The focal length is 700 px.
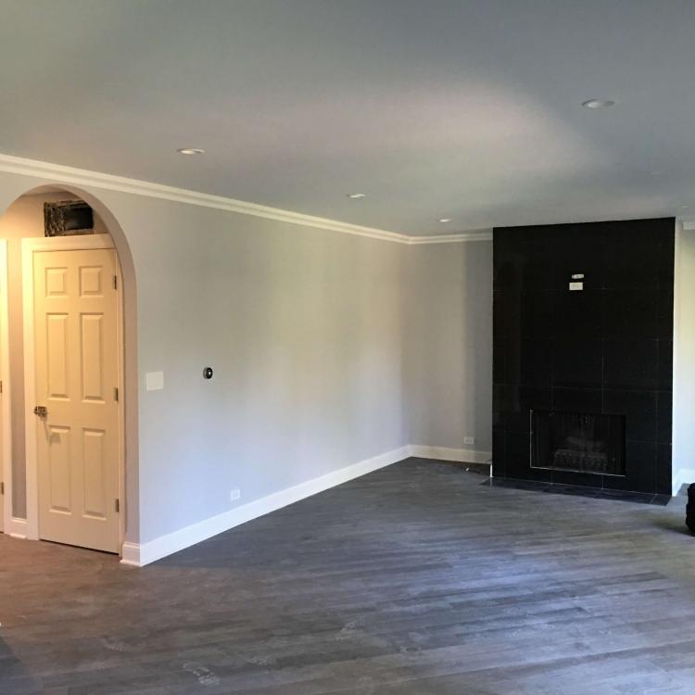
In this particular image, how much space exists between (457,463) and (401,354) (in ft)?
4.47

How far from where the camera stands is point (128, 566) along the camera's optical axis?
4586 mm

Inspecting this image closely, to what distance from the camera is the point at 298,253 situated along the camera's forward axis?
20.1ft

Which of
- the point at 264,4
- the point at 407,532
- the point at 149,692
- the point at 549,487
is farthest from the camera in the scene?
the point at 549,487

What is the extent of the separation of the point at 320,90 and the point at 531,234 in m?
4.62

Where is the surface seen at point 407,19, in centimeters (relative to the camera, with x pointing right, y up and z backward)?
(17, 95, -202)

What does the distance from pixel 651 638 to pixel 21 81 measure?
3.81 meters

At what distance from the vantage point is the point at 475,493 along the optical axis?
645 cm

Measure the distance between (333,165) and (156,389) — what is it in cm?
193

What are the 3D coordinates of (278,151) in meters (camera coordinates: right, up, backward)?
(-0.36, 1.02, -3.65)

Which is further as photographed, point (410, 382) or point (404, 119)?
point (410, 382)

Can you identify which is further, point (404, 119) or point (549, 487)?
point (549, 487)

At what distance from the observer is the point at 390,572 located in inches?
177

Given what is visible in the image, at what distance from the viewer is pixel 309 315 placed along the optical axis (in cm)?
634

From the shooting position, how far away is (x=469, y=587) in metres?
4.25

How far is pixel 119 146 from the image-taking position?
354 cm

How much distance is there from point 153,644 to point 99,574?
1133mm

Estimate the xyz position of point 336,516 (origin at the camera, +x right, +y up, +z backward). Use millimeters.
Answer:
(-87, -1381, -5707)

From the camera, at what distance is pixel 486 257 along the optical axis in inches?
297

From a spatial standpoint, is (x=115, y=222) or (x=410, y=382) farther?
(x=410, y=382)

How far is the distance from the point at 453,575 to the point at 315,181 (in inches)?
105

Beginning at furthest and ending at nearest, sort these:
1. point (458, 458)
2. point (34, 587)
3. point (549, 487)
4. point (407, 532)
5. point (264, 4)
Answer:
point (458, 458)
point (549, 487)
point (407, 532)
point (34, 587)
point (264, 4)

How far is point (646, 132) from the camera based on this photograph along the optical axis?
10.9 ft
